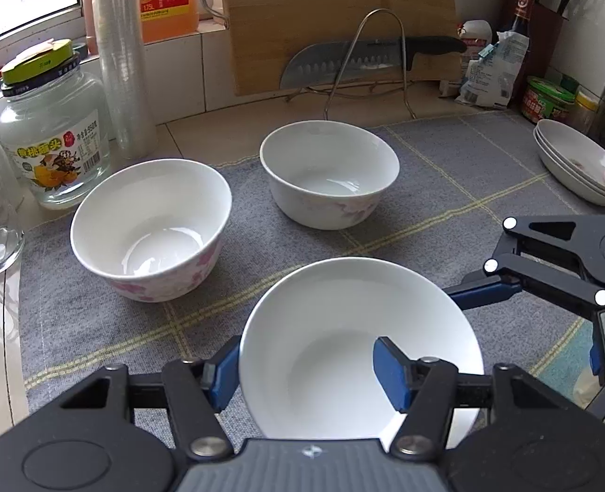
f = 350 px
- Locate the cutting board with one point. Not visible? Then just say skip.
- (339, 11)
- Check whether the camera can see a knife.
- yes
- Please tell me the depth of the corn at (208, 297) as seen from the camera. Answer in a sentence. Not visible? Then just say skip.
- skip
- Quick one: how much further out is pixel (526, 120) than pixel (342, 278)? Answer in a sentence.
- The depth gap between pixel (342, 278) and the farther pixel (526, 120) is 0.340 meters.
